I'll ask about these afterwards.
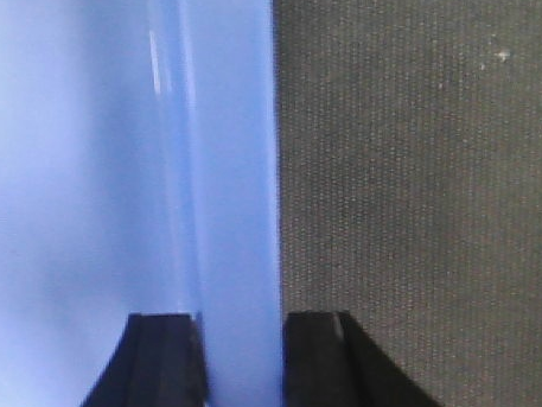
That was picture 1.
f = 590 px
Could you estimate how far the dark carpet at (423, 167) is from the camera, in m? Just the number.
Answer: 0.214
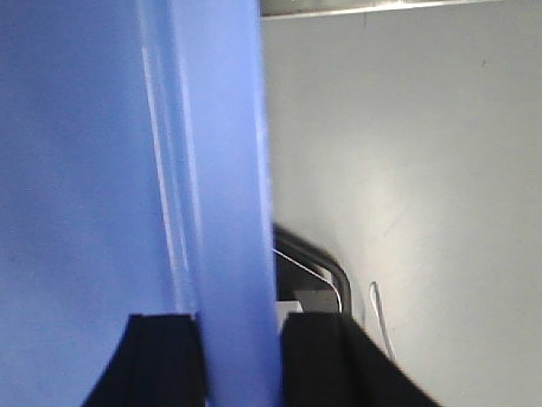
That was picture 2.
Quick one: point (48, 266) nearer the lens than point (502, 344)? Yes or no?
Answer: Yes.
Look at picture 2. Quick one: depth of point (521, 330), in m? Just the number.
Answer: 0.981
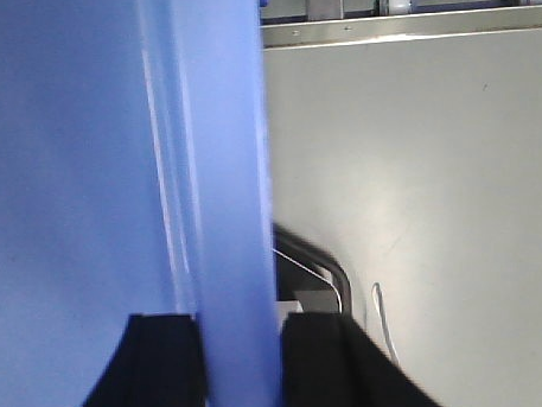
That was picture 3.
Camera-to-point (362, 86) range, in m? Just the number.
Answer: 0.956
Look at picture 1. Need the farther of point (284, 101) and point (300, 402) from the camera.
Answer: point (284, 101)
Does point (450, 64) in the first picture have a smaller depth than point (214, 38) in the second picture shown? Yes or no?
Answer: No.
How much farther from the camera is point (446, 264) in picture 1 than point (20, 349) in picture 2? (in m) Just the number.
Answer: 0.036
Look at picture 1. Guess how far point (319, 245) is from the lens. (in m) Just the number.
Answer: 0.189
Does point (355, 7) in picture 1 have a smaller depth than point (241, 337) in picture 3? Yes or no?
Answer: No.
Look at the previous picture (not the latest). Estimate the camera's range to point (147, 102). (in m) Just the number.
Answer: 0.179
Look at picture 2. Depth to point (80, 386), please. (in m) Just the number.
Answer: 0.195
